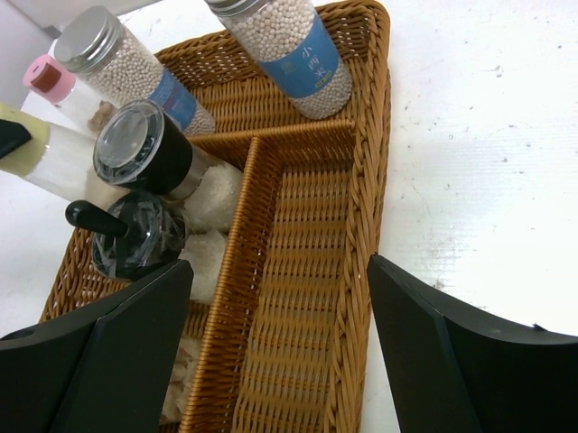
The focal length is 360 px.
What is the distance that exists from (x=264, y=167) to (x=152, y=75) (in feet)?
0.425

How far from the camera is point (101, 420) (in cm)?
8.0

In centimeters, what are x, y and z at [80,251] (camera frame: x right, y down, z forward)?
(-20.7, 3.1, 34.7)

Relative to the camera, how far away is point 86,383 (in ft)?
0.241

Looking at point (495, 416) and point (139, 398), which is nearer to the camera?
point (495, 416)

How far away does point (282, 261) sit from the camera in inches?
12.03

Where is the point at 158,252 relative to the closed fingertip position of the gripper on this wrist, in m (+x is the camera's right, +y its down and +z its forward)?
(-0.079, 0.001, 0.077)

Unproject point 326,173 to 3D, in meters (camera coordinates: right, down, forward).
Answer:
(0.032, -0.041, 0.317)

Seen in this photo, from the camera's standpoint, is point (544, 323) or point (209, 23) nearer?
point (544, 323)

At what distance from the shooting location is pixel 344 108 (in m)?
0.331

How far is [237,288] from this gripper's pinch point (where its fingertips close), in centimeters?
13.5

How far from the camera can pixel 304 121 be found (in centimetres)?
34.8

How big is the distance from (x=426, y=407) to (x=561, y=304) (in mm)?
193

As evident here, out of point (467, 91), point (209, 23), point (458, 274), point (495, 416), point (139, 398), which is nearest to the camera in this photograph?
point (495, 416)

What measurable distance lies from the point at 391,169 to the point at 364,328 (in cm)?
13.8

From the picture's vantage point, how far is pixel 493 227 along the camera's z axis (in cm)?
25.2

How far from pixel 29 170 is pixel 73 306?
0.143m

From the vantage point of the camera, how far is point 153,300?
108mm

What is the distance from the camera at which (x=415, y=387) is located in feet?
0.304

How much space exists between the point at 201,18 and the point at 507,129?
43.4 cm

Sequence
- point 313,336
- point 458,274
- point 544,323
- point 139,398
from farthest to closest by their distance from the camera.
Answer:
point 313,336 > point 458,274 > point 544,323 > point 139,398

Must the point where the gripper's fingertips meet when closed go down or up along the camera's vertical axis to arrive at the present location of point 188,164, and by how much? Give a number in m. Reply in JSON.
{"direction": "up", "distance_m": 0.059}

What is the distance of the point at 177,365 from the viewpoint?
29.0cm

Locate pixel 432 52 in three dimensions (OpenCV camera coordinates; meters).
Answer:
(0.131, -0.154, 0.325)

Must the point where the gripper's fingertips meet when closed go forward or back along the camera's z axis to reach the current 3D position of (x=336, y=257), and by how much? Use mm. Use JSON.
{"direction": "forward", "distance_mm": 136}

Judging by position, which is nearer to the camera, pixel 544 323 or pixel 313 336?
pixel 544 323

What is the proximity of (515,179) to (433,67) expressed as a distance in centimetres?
12.9
